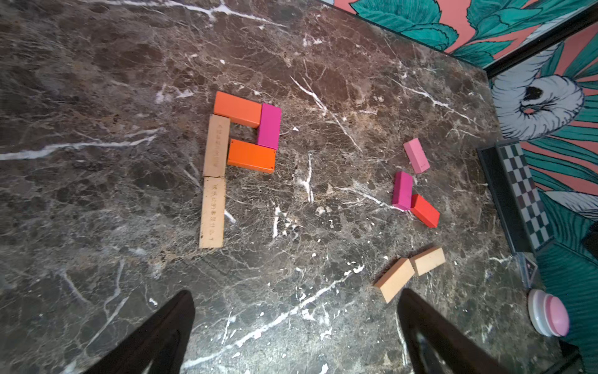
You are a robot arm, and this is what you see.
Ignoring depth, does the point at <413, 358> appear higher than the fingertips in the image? no
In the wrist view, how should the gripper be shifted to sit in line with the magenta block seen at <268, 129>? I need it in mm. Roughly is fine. left by 34 / up by 18
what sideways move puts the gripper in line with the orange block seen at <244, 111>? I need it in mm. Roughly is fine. left by 66
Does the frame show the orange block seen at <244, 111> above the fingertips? yes
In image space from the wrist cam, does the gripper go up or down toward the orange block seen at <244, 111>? up
